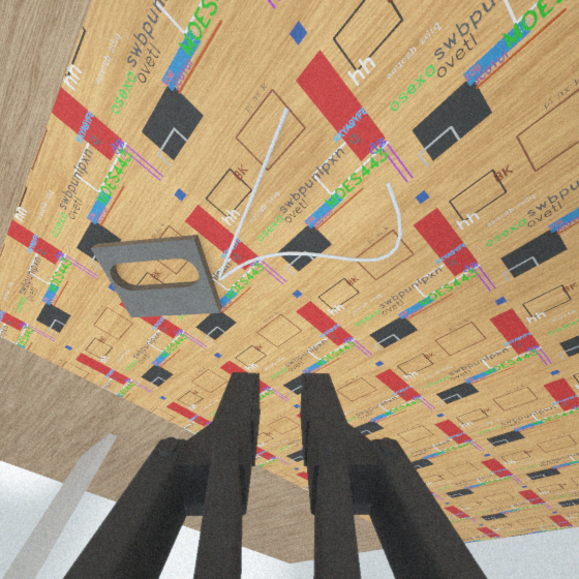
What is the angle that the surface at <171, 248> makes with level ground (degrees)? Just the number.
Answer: 0
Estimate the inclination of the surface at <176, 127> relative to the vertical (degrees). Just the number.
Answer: 90
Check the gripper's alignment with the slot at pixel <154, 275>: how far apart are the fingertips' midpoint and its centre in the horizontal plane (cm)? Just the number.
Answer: 17.5
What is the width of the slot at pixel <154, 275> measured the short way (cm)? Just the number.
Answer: 3.6
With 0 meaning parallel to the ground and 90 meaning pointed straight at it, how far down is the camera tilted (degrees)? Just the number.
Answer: 55
